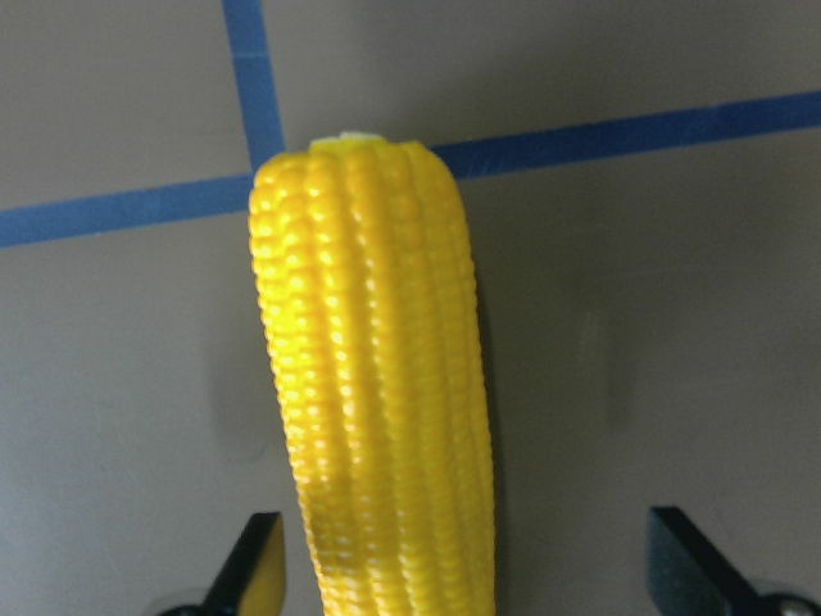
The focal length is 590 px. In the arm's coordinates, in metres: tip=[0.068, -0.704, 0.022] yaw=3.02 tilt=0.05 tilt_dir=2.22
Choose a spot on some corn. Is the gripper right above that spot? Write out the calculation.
Corn: at (363, 266)
Spot straight below the gripper: (459, 523)
Error right in the image ≈ -0.023 m
Error up in the image ≈ 0.072 m
Image right, in the arm's axes = (cos(yaw), sin(yaw)) = (cos(3.02), sin(3.02)) = (-0.993, 0.121)
Image up, in the arm's axes = (-sin(yaw), cos(yaw)) = (-0.121, -0.993)
Move = error right * image right + error up * image up = -0.023 * (-0.993, 0.121) + 0.072 * (-0.121, -0.993) = (0.014, -0.074) m
Goal = tip + move = (0.068, -0.704) + (0.014, -0.074) = (0.082, -0.778) m
Distance to move = sqrt(0.014^2 + (-0.074)^2) = 0.075 m
Lined up (within 0.02 m)? 0.075 >= 0.02, so no
